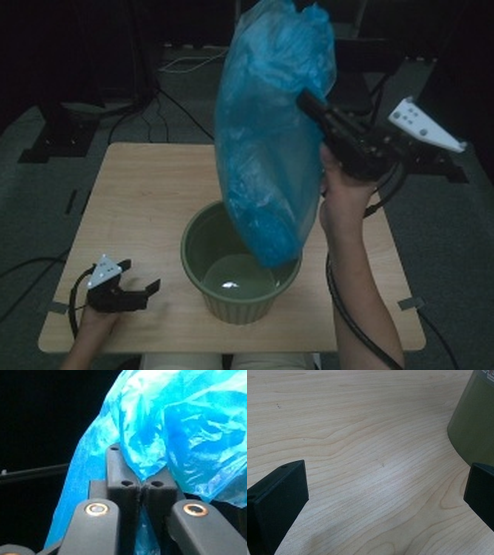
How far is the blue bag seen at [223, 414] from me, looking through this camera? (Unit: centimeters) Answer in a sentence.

The blue bag seen at [223, 414] has a depth from the camera of 10.7 cm.

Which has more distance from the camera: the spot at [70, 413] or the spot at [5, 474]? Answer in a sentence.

Of the spot at [5, 474] and the spot at [70, 413], the more distant from the viewpoint is the spot at [70, 413].

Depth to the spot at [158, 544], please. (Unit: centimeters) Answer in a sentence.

The distance between the lens and the spot at [158, 544] is 8.8 cm.

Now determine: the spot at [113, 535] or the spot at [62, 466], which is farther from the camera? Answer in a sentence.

Of the spot at [113, 535] and the spot at [62, 466], the more distant from the viewpoint is the spot at [62, 466].

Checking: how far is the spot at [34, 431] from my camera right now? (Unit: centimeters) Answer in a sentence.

The spot at [34, 431] sits 118.4 cm from the camera.

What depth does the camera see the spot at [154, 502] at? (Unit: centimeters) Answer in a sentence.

The spot at [154, 502] appears at a camera distance of 8.3 cm.

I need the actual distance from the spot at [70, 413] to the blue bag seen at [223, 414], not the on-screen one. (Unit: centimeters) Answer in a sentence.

The straight-line distance between the spot at [70, 413] and the blue bag seen at [223, 414] is 124.3 cm.

